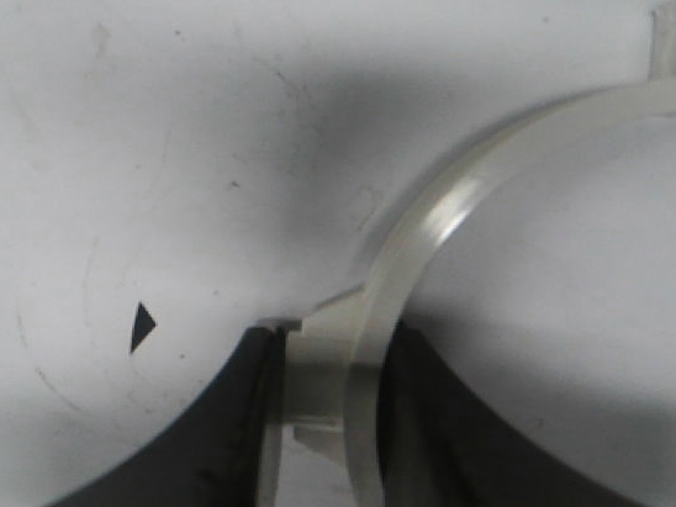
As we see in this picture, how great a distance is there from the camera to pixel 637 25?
0.12 meters

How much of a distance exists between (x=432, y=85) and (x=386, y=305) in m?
0.04

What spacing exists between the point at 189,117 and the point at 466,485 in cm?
8.4

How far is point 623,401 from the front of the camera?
126 millimetres

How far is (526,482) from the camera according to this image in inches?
2.76

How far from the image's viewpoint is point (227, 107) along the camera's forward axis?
0.12m

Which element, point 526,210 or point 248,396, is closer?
point 248,396

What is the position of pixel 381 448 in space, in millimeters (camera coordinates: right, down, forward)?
(8, 37, 117)

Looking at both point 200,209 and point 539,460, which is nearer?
point 539,460

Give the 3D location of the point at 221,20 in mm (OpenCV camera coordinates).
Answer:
(-22, -45, 115)

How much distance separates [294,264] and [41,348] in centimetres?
5.4

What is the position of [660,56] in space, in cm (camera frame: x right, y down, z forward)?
(6.1, -3.7, 11.5)

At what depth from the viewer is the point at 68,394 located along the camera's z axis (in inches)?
4.94

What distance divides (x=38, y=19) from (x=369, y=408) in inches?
3.85

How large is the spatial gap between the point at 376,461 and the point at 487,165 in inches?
2.36

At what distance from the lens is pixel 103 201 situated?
0.12 m

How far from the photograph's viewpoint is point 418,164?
0.391ft

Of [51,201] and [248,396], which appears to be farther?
[51,201]

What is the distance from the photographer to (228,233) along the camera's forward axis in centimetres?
12.1

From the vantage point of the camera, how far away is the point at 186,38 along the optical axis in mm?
116

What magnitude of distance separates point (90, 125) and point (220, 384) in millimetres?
59
